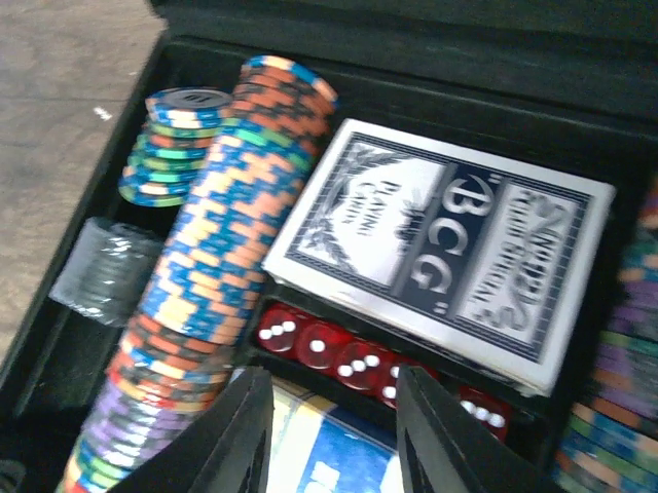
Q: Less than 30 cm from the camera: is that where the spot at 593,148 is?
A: Yes
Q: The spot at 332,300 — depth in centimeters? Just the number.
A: 13.3
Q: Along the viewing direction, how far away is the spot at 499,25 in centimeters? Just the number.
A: 12.3
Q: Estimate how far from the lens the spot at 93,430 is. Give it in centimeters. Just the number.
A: 13.3
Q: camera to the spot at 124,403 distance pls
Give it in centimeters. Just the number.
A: 13.0
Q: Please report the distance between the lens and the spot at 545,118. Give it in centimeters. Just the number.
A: 11.6
